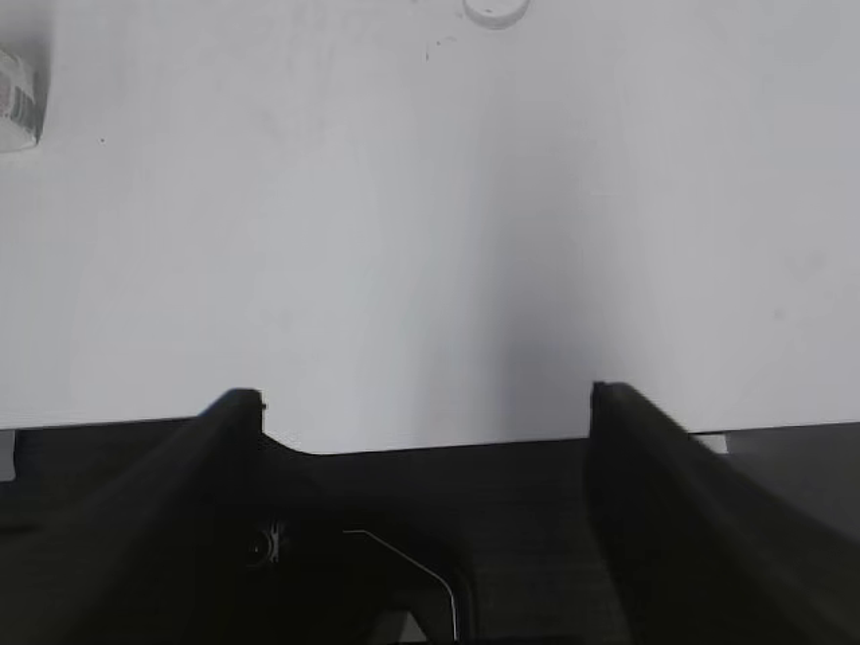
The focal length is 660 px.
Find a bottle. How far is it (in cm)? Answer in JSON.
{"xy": [16, 101], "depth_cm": 37.7}
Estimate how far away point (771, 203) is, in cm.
35.9
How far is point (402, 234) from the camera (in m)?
0.370
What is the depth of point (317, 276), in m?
0.368
